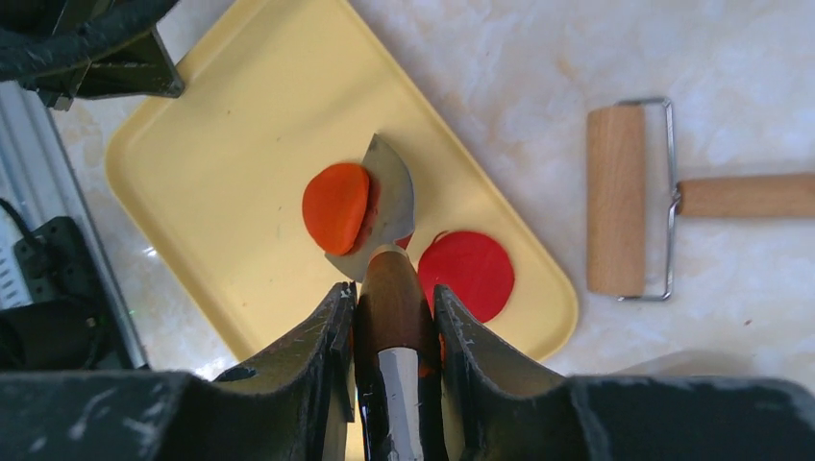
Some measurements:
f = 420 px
I'd like to know which is nearer the camera: the wooden roller at [615, 124] or the red disc at [465, 263].
Options: the red disc | the wooden roller
-> the wooden roller
What's the physical length of the wooden roller at [615, 124]?
Options: 0.071 metres | 0.104 metres
-> 0.104 metres
Roughly how far is the wooden roller at [615, 124] from the red disc at [465, 263] in the actual scene?
Options: 0.258 metres | 0.119 metres
-> 0.119 metres
